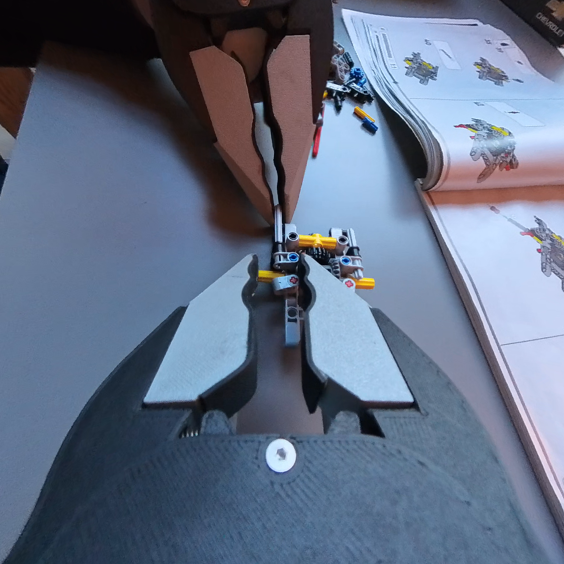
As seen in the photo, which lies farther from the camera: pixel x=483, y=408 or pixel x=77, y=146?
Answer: pixel x=77, y=146
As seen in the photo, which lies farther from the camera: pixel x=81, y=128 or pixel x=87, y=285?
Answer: pixel x=81, y=128
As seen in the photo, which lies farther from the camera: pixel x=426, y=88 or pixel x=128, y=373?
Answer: pixel x=426, y=88
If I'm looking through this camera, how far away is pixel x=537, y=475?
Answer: 0.145 m
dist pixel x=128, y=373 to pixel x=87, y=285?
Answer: 0.117 m
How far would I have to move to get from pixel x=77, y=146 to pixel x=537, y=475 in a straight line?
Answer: 0.370 m
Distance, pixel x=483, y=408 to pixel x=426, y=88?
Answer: 0.281 m
